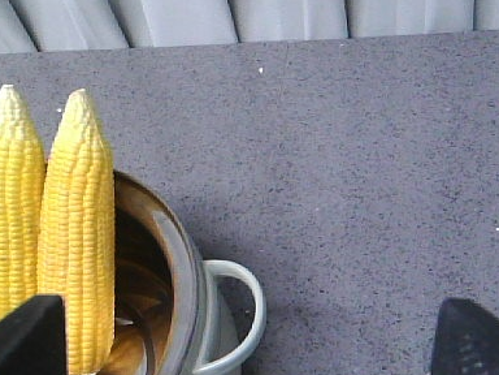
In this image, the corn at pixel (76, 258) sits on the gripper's left.
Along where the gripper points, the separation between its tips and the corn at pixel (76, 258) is 253 millimeters.
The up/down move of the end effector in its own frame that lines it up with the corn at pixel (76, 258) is 113 millimeters down.
